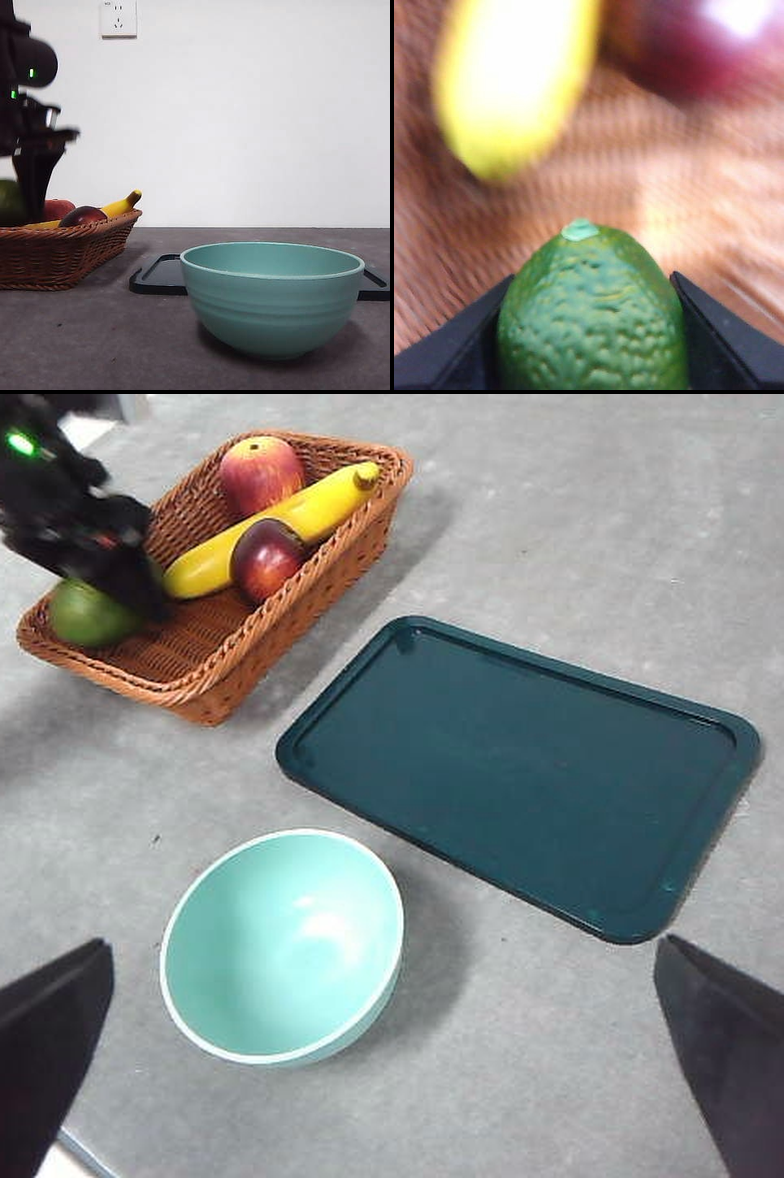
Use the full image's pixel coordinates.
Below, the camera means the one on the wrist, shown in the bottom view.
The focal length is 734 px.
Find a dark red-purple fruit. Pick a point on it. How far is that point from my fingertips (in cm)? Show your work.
Where the fingertips would meet: pixel (390, 960), depth ≈ 12.3 cm
Dark red-purple fruit: pixel (270, 556), depth ≈ 53.4 cm
Ahead = object depth - fingertip depth = 53.4 - 12.3 = 41.1 cm
Right of the fingertips ≈ -8.3 cm
Down from the fingertips ≈ -19.4 cm
Straight-line distance = sqrt(ahead^2 + right^2 + down^2) = sqrt(41.1^2 + (-8.3)^2 + (-19.4)^2) = 46.2 cm
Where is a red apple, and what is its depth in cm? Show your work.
Pixel: (260, 469)
Opposite edges: (224, 489), (294, 454)
Span in pixels = sqrt((294 - 224)^2 + (489 - 454)^2) = 78 px
Physical span ≈ 6.4 cm
Distance from the camera = focal length * physical span / span in pixels = 734 * 6.4 / 78 = 60.2 cm
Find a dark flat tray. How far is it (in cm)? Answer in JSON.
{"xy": [520, 768], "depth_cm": 44.6}
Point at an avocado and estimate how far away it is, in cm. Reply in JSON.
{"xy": [90, 612], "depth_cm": 53.3}
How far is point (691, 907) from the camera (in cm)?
37.7
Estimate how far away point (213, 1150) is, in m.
0.353
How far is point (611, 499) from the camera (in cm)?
59.4
